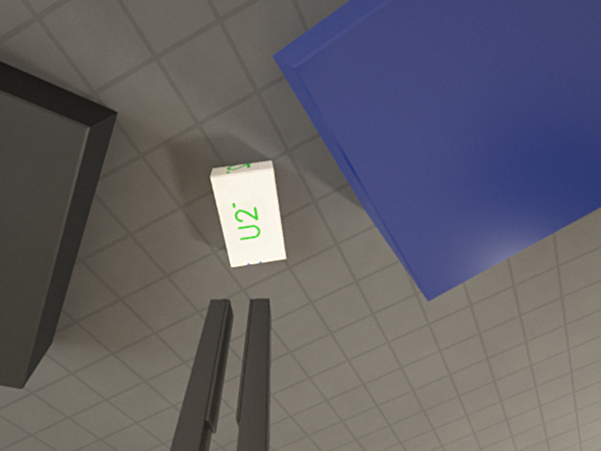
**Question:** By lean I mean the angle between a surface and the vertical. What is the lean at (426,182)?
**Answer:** 90°

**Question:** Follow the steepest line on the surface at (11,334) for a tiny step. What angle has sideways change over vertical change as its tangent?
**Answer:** 90°

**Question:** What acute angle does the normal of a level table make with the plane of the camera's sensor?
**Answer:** 61°

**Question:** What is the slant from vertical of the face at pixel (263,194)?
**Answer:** 90°

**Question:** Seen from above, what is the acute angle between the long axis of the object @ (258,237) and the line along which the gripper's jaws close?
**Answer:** 85°

